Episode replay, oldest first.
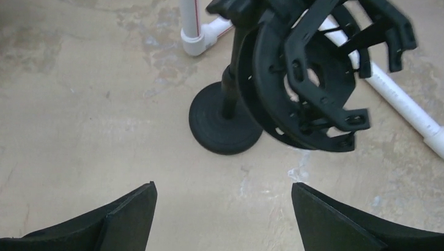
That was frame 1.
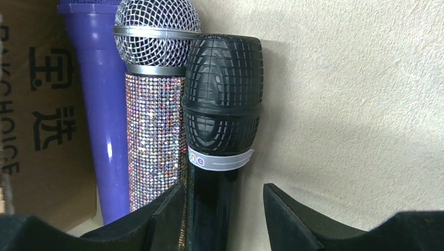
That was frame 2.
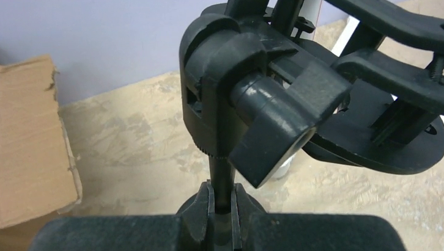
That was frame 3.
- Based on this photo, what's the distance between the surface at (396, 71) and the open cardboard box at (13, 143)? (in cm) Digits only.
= 33.6
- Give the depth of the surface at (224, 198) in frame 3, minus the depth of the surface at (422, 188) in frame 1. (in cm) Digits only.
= -25.6
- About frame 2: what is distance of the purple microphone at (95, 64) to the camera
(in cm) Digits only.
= 16.3
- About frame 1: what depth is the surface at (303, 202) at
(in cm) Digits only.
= 12.2
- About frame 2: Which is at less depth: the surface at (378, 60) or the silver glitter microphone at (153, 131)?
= surface at (378, 60)
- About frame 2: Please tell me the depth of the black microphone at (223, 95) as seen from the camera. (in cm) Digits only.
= 12.7
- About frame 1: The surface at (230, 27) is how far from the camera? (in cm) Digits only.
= 41.7
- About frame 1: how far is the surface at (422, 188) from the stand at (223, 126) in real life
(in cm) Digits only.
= 29.9
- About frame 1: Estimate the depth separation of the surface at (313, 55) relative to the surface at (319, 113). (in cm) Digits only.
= 6.1
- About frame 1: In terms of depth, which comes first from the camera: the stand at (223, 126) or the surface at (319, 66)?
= surface at (319, 66)
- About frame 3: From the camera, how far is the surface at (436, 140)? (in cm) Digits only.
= 8.7
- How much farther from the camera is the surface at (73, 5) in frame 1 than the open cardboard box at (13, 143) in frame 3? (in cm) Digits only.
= 15.9
